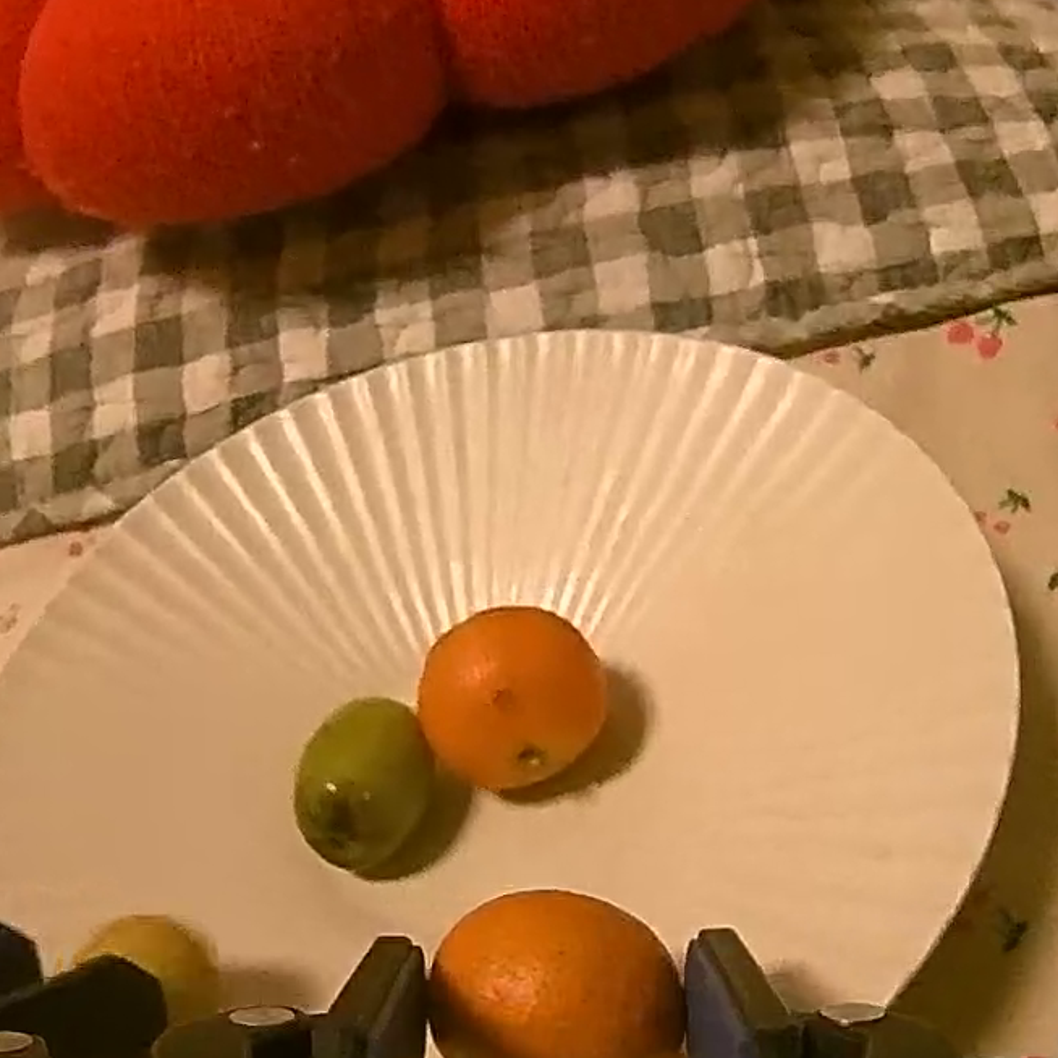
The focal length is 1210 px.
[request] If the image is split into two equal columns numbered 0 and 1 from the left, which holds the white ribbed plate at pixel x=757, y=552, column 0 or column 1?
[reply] Column 1
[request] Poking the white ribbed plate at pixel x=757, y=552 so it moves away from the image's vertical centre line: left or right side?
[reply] Left
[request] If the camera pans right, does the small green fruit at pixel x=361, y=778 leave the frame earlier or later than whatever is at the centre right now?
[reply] Earlier
